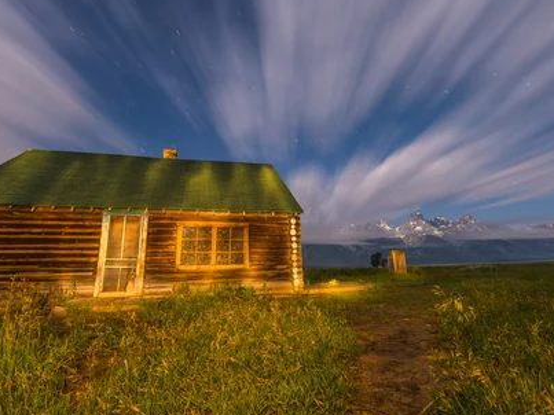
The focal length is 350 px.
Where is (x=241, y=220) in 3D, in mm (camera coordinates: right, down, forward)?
(-1487, 547, 14938)

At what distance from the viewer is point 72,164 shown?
53.6 feet

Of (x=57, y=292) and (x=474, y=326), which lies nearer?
(x=474, y=326)

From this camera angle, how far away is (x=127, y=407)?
3736mm

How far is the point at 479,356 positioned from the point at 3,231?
593 inches

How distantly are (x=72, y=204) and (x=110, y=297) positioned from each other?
149 inches

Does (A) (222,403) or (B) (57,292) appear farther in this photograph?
(B) (57,292)

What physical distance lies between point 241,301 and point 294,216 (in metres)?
7.74

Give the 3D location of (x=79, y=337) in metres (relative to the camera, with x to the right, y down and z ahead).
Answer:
(-3.16, 2.08, 5.88)

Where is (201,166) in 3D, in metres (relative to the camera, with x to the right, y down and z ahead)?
(-3.89, -2.12, 18.24)

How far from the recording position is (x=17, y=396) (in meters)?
3.91

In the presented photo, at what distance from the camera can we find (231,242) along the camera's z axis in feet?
48.4

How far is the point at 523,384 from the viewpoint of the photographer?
10.2 ft

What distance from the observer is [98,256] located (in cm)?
1353

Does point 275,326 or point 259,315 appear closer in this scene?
point 275,326

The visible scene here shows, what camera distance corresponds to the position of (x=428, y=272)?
2407 cm

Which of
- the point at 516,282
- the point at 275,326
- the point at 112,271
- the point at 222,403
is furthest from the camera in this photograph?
the point at 112,271

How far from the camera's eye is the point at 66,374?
190 inches

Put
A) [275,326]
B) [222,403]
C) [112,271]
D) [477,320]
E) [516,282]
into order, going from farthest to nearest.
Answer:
[112,271] → [516,282] → [477,320] → [275,326] → [222,403]

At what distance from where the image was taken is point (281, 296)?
13262 millimetres

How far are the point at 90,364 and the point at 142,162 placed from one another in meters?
14.0

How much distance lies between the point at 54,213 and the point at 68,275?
7.75ft

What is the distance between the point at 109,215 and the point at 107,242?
1085 millimetres
